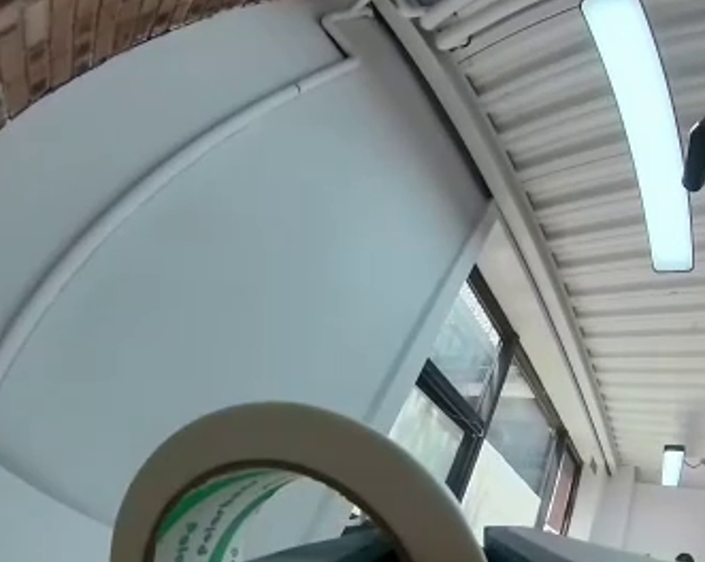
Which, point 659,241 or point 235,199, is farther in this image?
point 659,241

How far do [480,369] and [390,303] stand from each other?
3.766 feet

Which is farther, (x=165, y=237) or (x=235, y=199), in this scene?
(x=235, y=199)

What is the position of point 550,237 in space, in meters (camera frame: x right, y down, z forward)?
(1.243, -0.344, 1.874)

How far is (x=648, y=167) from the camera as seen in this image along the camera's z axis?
940mm

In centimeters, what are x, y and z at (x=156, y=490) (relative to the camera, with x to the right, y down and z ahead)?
(-6.6, 6.0, 8.5)

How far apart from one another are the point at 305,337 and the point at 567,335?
2018 millimetres

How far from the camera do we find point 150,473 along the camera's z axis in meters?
0.089

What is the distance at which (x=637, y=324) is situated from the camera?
1778 mm

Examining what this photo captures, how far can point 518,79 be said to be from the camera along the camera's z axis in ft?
4.753

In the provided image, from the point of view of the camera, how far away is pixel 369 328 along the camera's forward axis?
1.094 metres

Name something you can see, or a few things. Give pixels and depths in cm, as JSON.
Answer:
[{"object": "roll", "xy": [290, 431], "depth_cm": 9.0}]

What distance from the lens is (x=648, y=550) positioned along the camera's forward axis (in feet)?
6.239

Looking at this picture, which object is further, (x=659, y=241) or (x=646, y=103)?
(x=659, y=241)

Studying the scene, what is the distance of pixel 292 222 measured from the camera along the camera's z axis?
1.011 metres

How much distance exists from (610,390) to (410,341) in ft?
8.517

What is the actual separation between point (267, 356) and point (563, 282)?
2056mm

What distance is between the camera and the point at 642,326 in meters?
1.764
